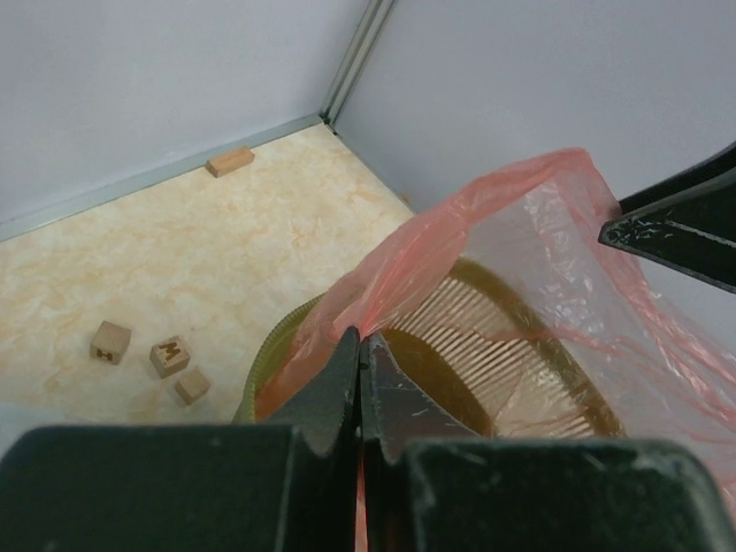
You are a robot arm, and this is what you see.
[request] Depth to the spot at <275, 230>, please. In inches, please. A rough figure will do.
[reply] 28 in
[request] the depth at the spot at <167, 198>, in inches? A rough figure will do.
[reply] 26 in
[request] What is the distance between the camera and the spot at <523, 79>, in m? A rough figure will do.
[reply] 0.73 m
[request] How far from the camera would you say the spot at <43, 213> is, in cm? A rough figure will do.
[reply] 58 cm
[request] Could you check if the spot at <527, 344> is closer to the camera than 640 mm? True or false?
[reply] true
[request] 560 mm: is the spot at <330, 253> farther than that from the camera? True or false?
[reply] true
